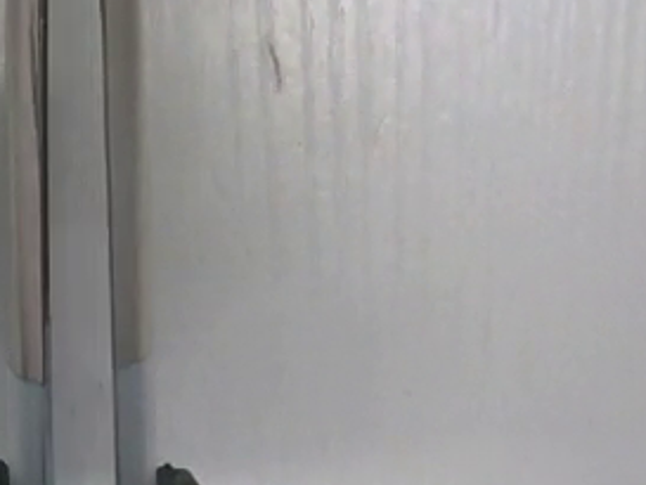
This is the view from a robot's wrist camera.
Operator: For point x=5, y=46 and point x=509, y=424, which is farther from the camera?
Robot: Point x=509, y=424
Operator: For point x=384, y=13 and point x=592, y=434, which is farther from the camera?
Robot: Point x=592, y=434
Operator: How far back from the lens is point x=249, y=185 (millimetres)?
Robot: 160 mm
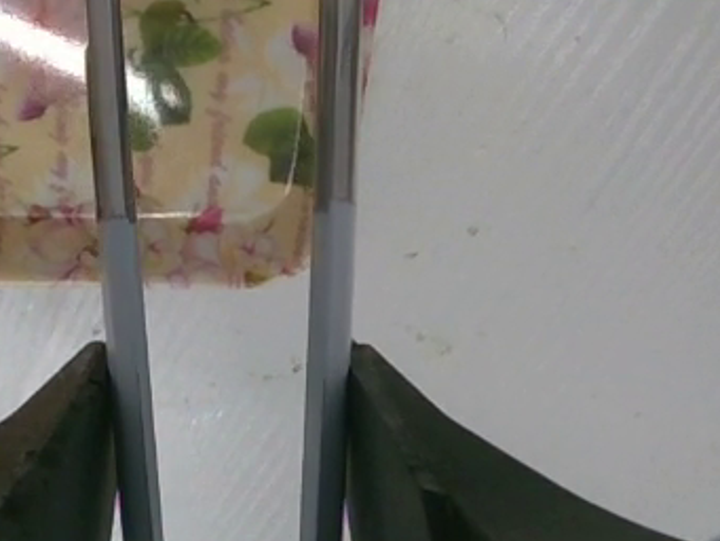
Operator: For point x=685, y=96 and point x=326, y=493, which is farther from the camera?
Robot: Point x=685, y=96
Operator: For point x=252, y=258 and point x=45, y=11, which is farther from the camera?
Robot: Point x=252, y=258
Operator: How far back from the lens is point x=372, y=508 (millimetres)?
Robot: 105 mm
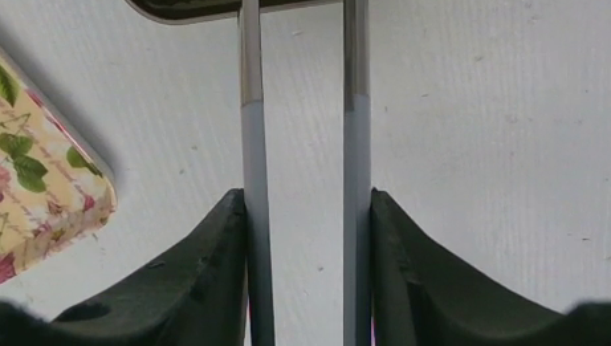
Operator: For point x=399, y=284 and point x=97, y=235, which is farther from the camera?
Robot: Point x=97, y=235
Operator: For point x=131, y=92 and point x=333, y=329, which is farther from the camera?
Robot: Point x=333, y=329
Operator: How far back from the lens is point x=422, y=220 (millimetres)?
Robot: 302 mm
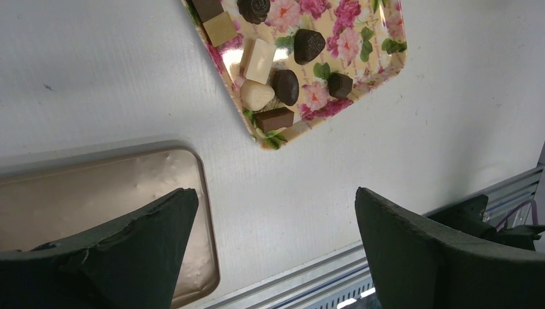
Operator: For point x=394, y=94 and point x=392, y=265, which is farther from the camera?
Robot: Point x=394, y=94
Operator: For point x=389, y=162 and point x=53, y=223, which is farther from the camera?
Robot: Point x=389, y=162
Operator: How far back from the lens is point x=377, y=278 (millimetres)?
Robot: 116 mm
